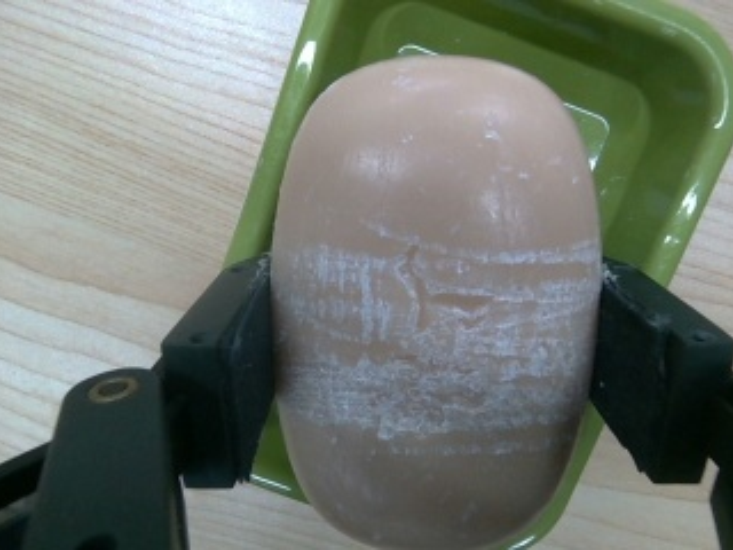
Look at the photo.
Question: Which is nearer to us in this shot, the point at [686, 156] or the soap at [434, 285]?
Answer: the soap at [434, 285]

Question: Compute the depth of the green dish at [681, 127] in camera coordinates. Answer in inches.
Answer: 4.2 in

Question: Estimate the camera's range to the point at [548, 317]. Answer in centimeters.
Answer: 6.9 cm

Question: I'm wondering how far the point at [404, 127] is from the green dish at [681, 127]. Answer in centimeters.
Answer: 7.8 cm

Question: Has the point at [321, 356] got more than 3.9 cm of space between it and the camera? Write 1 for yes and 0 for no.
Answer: 1

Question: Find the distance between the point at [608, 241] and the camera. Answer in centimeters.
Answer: 12.4 cm

